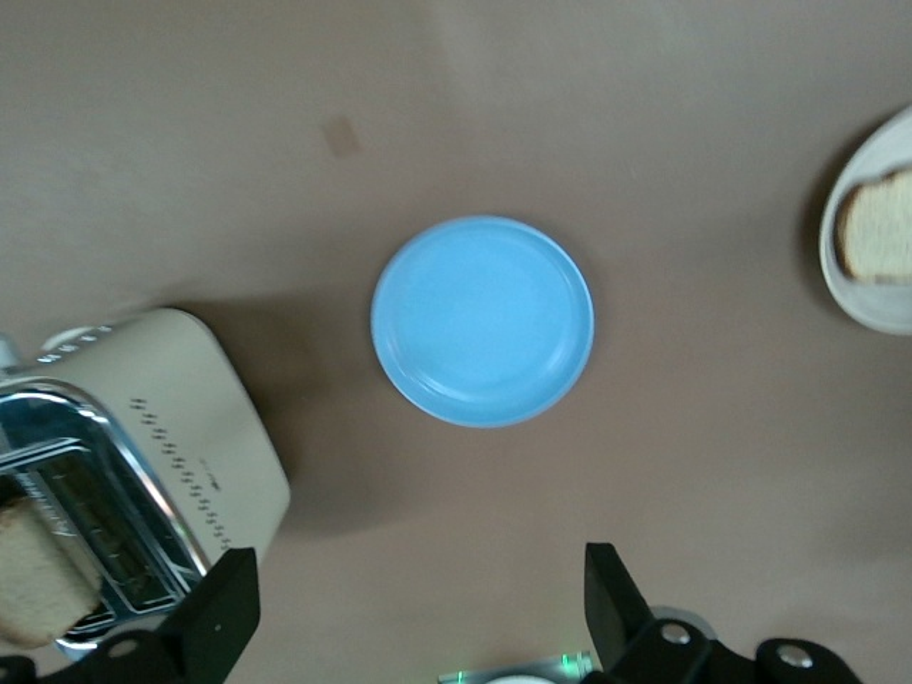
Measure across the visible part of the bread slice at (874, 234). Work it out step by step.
Actual size ≈ 8.8 cm
Opposite edges: (874, 181), (874, 282)
Size in the image = 282 − 181 = 101 px
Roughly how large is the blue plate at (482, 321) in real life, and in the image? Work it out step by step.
Actual size ≈ 20.0 cm
Opposite edges: (372, 322), (593, 322)
Size in the image = 593 − 372 = 221 px
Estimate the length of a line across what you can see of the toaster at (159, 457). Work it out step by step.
Actual size ≈ 18.3 cm
Opposite edges: (40, 509), (257, 416)
Size in the image = √((257 − 40)² + (509 − 416)²) = 236 px
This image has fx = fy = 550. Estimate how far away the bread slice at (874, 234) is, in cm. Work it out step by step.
Depth = focal length × actual size ÷ size in the image = 550 × 8.8 ÷ 101 = 47.9 cm
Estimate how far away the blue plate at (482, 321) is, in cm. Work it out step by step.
Depth = focal length × actual size ÷ size in the image = 550 × 20.0 ÷ 221 = 49.8 cm
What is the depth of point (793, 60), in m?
0.436
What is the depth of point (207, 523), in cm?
42.2
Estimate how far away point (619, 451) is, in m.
0.571
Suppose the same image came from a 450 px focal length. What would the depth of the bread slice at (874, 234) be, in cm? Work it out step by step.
Depth = focal length × actual size ÷ size in the image = 450 × 8.8 ÷ 101 = 39.2 cm
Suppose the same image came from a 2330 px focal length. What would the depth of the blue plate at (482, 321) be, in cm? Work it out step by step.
Depth = focal length × actual size ÷ size in the image = 2330 × 20.0 ÷ 221 = 210.9 cm
